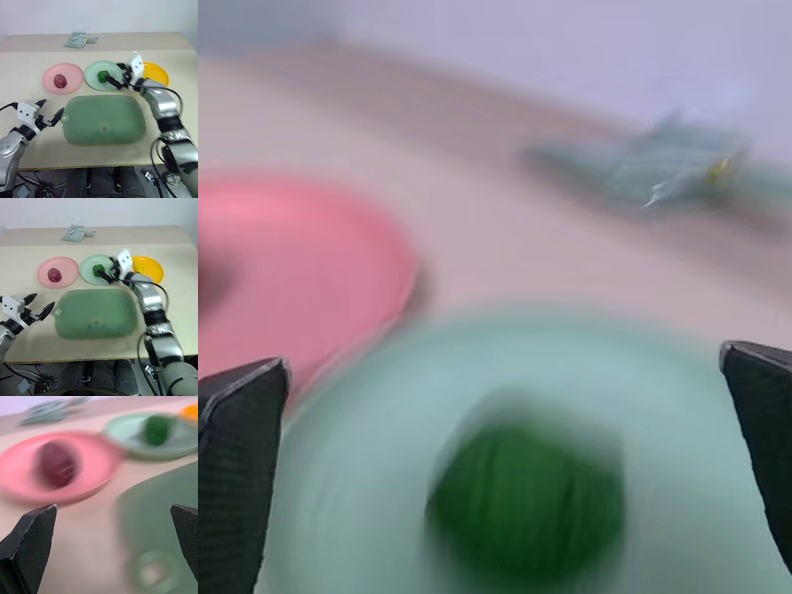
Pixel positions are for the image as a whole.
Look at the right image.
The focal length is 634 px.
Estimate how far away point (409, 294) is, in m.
0.289
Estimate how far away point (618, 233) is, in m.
0.387
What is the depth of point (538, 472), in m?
0.186
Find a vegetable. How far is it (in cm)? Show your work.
Location: (526, 503)
Edge pixels: (442, 472), (618, 539)
Size in the image = sqrt((618 - 442)**2 + (539 - 472)**2) = 188 px
True size ~ 5.6 cm
Depth = focal length * true size / size in the image = 634 * 5.6 / 188 = 18.9 cm
